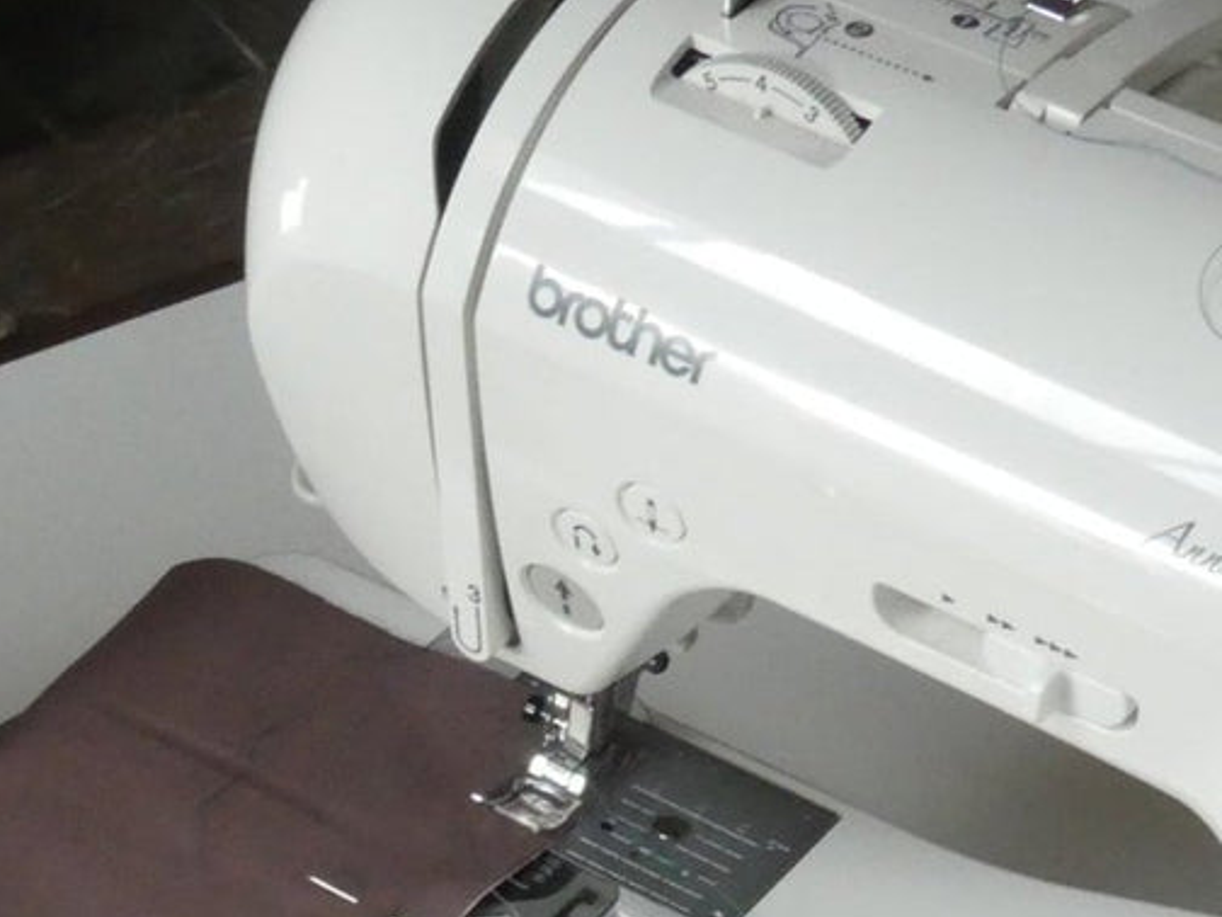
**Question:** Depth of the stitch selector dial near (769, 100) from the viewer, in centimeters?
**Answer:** 98.2

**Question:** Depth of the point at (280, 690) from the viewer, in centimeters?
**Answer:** 113.9

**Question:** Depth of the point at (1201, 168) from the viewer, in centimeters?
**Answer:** 95.2

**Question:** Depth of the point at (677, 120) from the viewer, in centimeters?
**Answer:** 98.7

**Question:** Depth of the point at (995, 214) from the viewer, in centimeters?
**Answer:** 95.6

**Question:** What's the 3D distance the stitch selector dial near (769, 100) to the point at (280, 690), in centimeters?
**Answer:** 19.8

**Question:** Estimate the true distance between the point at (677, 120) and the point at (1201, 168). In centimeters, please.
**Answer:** 9.5

